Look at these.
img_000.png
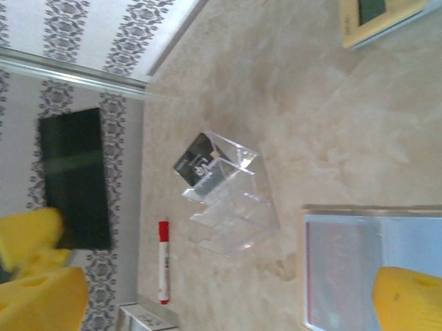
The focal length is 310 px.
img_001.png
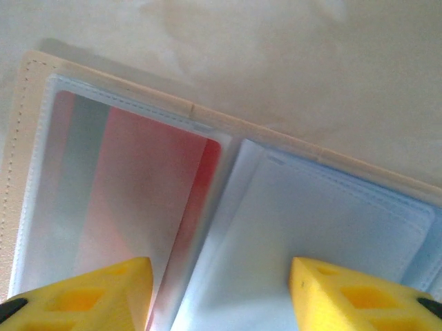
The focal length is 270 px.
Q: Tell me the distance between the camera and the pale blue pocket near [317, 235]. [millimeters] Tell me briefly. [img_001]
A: That's 88 mm.
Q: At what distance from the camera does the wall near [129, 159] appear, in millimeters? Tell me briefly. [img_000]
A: Close to 822 mm.
